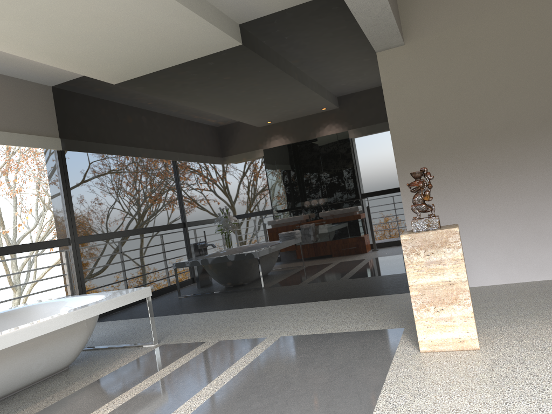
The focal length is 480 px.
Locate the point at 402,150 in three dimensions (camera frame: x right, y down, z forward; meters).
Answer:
(1.20, -0.49, 4.52)

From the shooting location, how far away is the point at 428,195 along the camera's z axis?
113 inches

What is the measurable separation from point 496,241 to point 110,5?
3.81 meters

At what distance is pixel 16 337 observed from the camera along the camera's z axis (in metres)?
2.90

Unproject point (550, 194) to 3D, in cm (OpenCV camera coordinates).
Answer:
(235, -7, 410)

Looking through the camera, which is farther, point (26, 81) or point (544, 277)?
point (26, 81)

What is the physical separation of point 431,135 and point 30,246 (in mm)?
4444

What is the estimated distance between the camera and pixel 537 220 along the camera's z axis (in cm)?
414

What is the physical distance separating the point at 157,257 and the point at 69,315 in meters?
2.24

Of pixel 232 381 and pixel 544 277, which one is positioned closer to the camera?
pixel 232 381

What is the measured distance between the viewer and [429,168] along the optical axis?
175 inches

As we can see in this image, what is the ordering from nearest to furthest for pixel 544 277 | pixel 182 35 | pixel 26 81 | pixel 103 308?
pixel 103 308
pixel 544 277
pixel 182 35
pixel 26 81

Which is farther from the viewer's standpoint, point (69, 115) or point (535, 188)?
point (69, 115)

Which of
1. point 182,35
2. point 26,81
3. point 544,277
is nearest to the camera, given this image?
point 544,277

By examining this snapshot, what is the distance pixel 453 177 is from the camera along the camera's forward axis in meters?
4.37

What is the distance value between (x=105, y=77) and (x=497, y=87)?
13.3ft

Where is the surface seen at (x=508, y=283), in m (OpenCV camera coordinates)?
(2.06, 0.72, 4.24)

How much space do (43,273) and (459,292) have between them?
1890 cm

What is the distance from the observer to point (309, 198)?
486cm

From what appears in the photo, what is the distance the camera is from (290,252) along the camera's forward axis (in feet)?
16.2

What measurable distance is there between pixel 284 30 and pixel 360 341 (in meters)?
3.21

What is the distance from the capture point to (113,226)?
5.74 meters

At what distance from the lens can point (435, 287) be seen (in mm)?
2757
